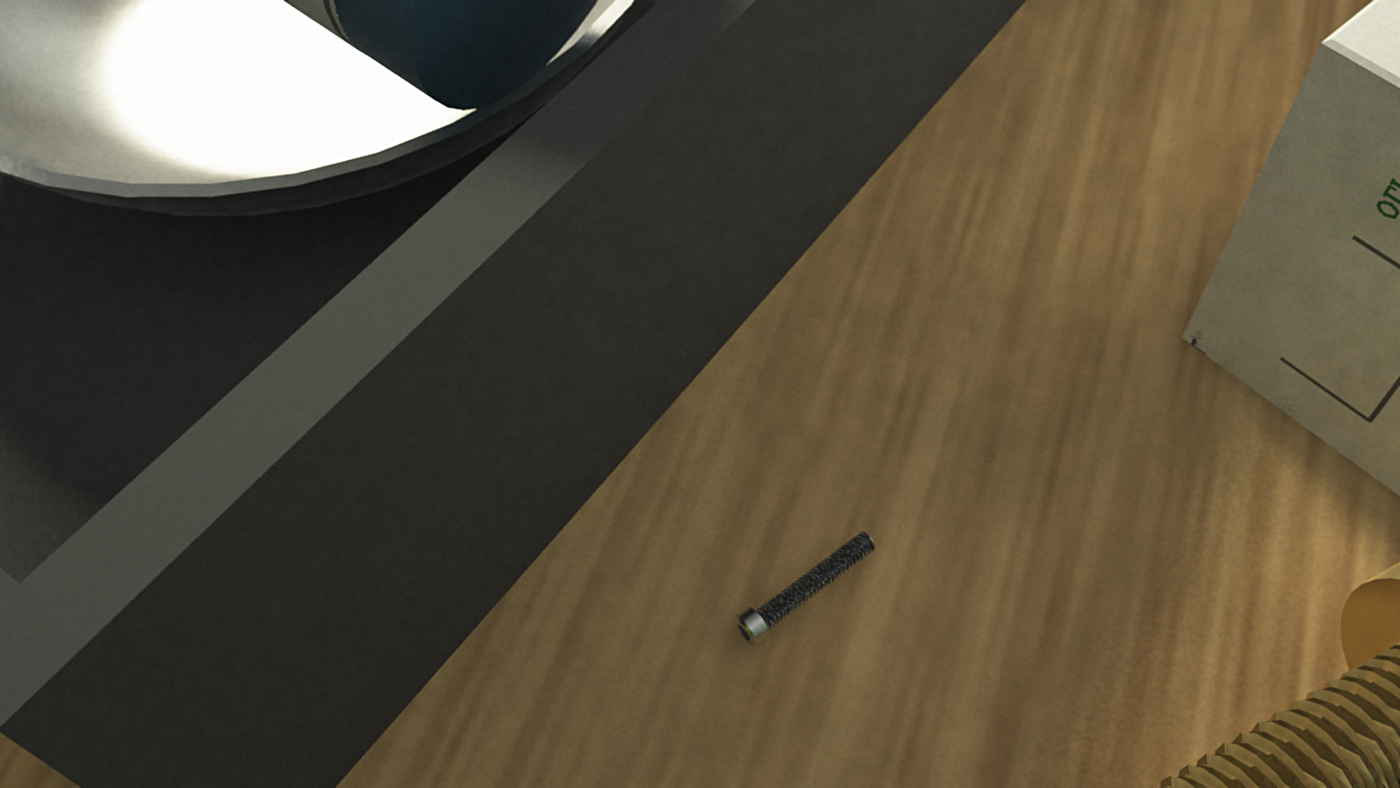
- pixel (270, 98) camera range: 28 centimetres
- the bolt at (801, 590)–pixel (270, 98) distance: 16 centimetres
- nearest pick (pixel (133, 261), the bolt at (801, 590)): the bolt at (801, 590)
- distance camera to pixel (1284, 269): 21 centimetres
